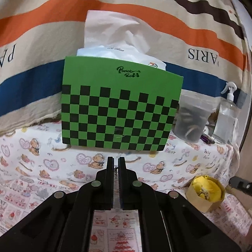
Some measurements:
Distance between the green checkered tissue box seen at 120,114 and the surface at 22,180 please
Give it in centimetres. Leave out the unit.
30.3
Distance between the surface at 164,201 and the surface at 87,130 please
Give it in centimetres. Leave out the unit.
13.8
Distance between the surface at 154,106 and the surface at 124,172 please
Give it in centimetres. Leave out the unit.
11.0
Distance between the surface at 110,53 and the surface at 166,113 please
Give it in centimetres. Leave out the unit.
12.8
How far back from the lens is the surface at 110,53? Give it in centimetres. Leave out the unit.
15.9
